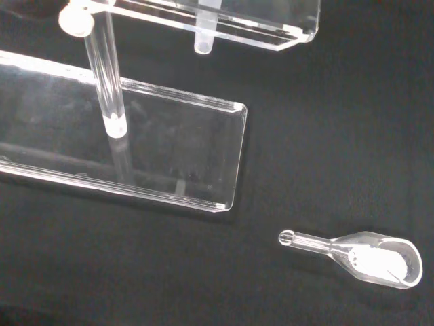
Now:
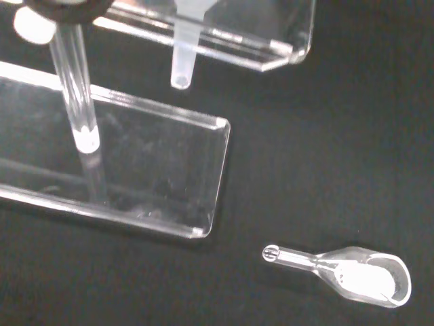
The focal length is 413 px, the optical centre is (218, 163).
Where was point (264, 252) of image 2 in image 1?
[280, 236]
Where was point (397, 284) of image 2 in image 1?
[409, 267]
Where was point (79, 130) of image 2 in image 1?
[109, 117]
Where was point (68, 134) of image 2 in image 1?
[99, 122]
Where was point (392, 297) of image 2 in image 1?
[404, 279]
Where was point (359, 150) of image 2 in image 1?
[375, 139]
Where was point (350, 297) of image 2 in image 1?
[363, 279]
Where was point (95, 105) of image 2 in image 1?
[123, 94]
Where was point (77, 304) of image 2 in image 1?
[106, 277]
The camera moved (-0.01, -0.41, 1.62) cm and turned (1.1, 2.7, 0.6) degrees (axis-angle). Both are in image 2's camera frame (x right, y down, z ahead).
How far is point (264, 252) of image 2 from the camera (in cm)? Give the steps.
Same point in image 1: (280, 236)
Lens distortion: small
Without the rotation = (280, 236) rotated by (-1.1, -2.7, -0.6) degrees = (261, 243)
Shift in y = 243 - 252 = -9 px, too small to triangulate
Depth by eye: about 29.7 cm
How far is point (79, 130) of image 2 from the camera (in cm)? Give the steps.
Same point in image 1: (109, 117)
Lens distortion: small
Without the rotation = (109, 117) rotated by (-1.1, -2.7, -0.6) degrees = (88, 126)
Shift in x = 88 - 79 = 9 px, too small to triangulate
Depth by eye: about 27.2 cm
